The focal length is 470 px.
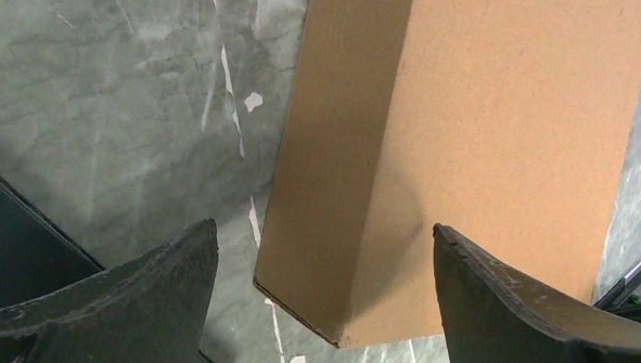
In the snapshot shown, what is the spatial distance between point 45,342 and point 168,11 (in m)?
0.122

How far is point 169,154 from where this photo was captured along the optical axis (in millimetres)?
167

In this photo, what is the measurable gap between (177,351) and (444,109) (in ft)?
0.361

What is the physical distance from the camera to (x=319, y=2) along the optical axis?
182 millimetres

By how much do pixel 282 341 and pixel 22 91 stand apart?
14.2 cm

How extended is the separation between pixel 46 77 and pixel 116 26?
2.6 centimetres

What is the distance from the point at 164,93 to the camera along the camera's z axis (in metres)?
0.161

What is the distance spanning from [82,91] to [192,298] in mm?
74

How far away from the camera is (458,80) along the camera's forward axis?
0.522ft

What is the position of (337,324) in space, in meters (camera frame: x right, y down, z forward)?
(0.006, 0.047, 0.153)

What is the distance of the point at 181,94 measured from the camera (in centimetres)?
16.5

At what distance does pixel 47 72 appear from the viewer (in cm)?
14.1

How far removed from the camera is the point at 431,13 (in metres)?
0.148

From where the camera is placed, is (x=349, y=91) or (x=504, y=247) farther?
(x=504, y=247)

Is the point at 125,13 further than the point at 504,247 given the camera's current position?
No

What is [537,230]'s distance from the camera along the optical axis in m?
0.205

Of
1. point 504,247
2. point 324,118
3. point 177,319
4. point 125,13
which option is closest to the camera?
point 177,319

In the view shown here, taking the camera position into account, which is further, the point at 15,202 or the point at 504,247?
the point at 504,247

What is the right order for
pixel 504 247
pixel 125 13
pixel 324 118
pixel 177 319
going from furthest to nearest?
pixel 504 247, pixel 324 118, pixel 125 13, pixel 177 319

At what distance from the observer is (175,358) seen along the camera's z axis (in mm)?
114

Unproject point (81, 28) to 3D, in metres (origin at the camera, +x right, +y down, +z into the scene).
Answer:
(-0.072, -0.046, 0.143)

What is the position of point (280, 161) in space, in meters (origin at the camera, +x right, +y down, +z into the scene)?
(-0.016, -0.008, 0.190)

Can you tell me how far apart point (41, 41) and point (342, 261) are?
4.40 inches
